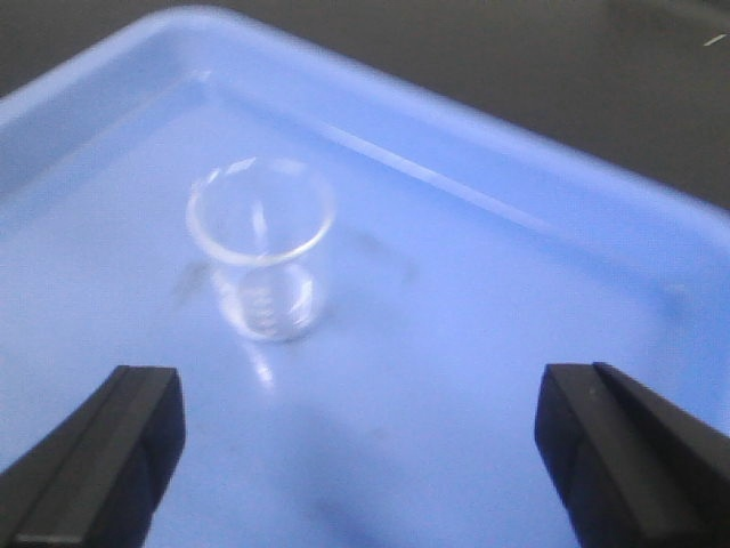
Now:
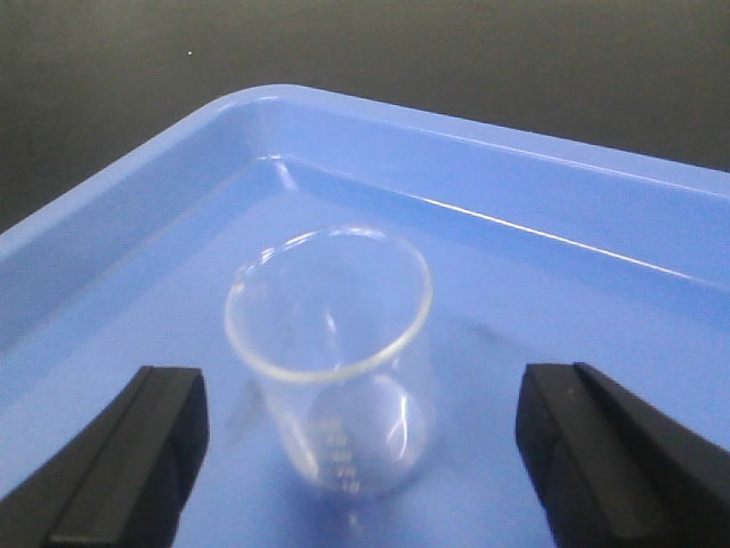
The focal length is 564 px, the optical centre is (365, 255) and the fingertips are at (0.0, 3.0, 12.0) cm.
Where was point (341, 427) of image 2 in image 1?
[266, 294]
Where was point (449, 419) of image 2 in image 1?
[339, 297]
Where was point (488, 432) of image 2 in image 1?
[365, 307]
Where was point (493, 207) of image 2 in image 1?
[384, 141]
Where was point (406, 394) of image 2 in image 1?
[312, 277]
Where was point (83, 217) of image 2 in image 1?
[35, 114]
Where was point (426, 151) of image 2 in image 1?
[332, 89]
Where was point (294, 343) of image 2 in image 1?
[234, 234]
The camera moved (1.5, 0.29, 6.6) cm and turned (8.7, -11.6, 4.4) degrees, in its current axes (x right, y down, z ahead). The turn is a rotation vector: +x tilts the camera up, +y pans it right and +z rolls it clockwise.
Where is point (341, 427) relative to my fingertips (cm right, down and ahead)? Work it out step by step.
Match in image 1: (266, 294)
Lens distortion: small
Without the rotation = (266, 294) rotated by (-8.7, 11.6, -4.4) degrees = (387, 384)
Disparity in x = 387 − 341 = 46 px
Pixels from centre = 387 − 365 = 22 px
Depth = (focal length × move right − pixels from centre × move ahead) / disparity = (564 × 1.5 − 22 × 6.6) / 46 = (846 − 145.2) / 46 = 700.8 / 46 = 15.2 cm
Right of the camera = (x − centre x) × depth / focal length = (341 − 365) × 15.2 / 564 = -0.6 cm
Down from the camera = (y − centre y) × depth / focal length = (427 − 255) × 15.2 / 564 = 4.6 cm
From the fingertips = (right, down, depth) − fingertips = (-0.6, 4.6, 15.2) − (0.0, 3.0, 12.0) = (-0.6, 1.6, 3.2) cm
If I closed now, would that point be between the fingertips? no
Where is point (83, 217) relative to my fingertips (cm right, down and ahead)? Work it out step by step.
Match in image 1: (35, 114)
Lens distortion: small
Without the rotation = (35, 114) rotated by (-8.7, 11.6, -4.4) degrees = (174, 229)
Disparity in x = 174 − 83 = 91 px
Pixels from centre = 174 − 365 = -191 px
Depth = (focal length × move right − pixels from centre × move ahead) / disparity = (564 × 1.5 − (-191) × 6.6) / 91 = (846 − (-1260.6)) / 91 = 2106.6 / 91 = 23.1 cm
Right of the camera = (x − centre x) × depth / focal length = (83 − 365) × 23.1 / 564 = -11.6 cm
Down from the camera = (y − centre y) × depth / focal length = (217 − 255) × 23.1 / 564 = -1.6 cm
From the fingertips = (right, down, depth) − fingertips = (-11.6, -1.6, 23.1) − (0.0, 3.0, 12.0) = (-11.6, -4.6, 11.1) cm
If I closed now, would that point be between the fingertips? no
